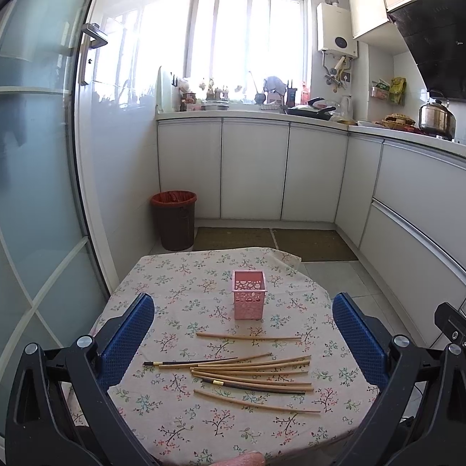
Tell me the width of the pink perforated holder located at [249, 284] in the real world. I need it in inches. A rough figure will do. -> Looks like 3 in.
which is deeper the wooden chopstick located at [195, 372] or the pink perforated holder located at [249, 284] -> The pink perforated holder is the more distant one.
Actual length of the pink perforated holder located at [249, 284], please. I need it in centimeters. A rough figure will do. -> close to 12 cm
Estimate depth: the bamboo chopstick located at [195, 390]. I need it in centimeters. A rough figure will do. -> Somewhere near 33 cm.
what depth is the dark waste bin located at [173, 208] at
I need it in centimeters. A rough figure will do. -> I'd say 111 cm.
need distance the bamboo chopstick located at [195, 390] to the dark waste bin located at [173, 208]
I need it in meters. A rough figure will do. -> It comes to 0.93 m.
